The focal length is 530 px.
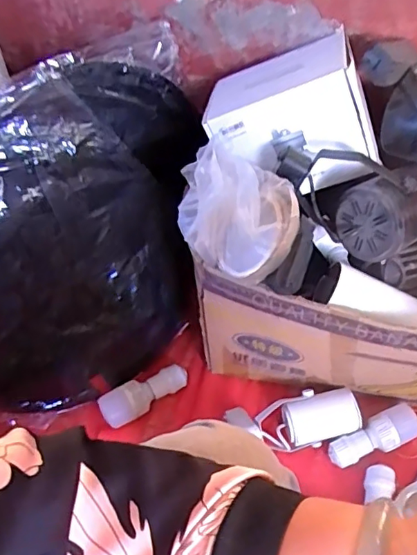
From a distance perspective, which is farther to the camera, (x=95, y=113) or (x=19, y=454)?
(x=95, y=113)

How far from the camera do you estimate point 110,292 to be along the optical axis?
83.5 cm

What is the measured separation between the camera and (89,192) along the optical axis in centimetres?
81.1

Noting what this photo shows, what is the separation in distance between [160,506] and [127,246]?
60.5 cm

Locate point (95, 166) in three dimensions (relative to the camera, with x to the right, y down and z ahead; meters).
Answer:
(-0.157, -0.154, 0.801)

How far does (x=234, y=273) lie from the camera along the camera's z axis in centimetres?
66.6

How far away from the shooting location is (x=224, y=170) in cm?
61.3

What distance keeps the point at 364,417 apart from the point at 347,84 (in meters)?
0.48

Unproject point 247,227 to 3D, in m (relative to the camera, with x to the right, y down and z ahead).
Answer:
(0.046, -0.055, 0.614)

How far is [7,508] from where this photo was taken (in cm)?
24.2

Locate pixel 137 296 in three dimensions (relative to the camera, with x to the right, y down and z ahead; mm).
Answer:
(-111, 33, 872)

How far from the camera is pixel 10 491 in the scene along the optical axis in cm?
25.0

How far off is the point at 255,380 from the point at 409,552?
67.9cm

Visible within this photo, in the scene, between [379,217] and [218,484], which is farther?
[379,217]

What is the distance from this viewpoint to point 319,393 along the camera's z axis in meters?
0.82

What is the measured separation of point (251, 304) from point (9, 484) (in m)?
0.49

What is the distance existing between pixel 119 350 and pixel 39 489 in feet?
2.07

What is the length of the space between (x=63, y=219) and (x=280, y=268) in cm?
33.7

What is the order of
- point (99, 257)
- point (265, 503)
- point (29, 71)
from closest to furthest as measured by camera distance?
point (265, 503) < point (29, 71) < point (99, 257)

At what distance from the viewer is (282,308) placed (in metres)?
0.69

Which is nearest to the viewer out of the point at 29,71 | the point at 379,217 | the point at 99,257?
the point at 379,217

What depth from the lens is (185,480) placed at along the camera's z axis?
0.28 meters

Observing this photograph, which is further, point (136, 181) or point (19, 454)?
point (136, 181)
